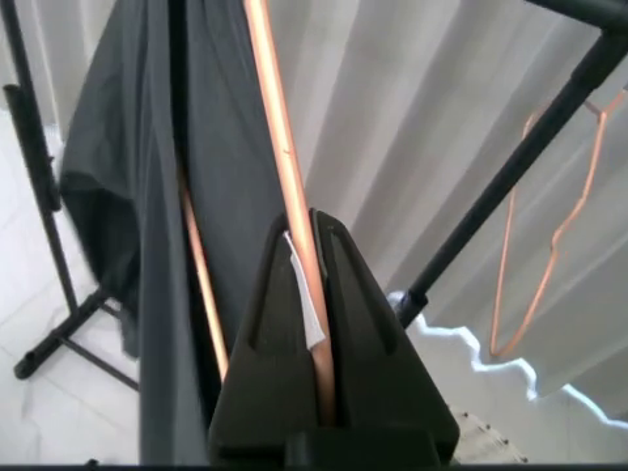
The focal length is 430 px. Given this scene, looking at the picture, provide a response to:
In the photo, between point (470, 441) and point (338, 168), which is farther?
point (338, 168)

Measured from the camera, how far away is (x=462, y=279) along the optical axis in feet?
4.298

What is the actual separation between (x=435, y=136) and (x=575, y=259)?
0.470m

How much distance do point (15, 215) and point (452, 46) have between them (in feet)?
4.555

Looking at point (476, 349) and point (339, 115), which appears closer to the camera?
point (339, 115)

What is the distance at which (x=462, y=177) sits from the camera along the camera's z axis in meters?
1.097

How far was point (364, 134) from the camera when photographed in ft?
3.738

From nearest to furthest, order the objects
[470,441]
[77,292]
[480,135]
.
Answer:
1. [470,441]
2. [480,135]
3. [77,292]

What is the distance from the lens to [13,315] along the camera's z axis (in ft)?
3.611

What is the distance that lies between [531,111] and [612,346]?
72.6 centimetres

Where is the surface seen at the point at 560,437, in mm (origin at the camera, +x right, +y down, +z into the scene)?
(754, 623, 1367)

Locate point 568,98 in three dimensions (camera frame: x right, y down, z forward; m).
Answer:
(0.212, -0.115, 0.374)

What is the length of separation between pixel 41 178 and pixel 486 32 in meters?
0.932

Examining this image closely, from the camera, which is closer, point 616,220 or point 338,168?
point 616,220

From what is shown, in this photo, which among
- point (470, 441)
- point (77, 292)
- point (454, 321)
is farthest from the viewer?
point (454, 321)

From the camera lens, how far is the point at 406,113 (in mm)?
1049

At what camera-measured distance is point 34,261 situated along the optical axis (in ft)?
4.030

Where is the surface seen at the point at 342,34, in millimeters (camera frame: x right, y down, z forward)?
(64, -468, 991)

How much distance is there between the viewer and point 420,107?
3.373ft

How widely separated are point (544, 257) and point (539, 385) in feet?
1.721

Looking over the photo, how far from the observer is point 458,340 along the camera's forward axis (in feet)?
4.870

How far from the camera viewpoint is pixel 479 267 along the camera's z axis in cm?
125.5

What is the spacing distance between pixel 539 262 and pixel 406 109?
1.782 feet
